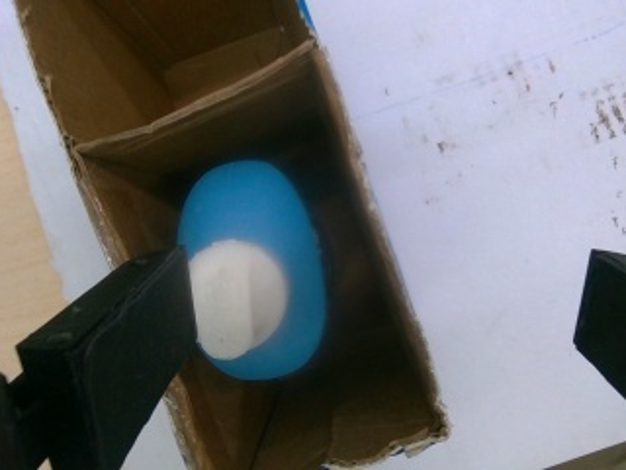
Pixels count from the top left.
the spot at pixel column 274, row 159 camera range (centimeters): 30.6
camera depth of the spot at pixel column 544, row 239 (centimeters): 30.8
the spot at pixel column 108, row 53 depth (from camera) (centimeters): 22.6
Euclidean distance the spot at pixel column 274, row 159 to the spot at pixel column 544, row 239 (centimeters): 20.9
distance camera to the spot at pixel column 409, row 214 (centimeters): 31.3
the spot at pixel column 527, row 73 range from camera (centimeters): 30.8
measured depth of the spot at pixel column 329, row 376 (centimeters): 28.0
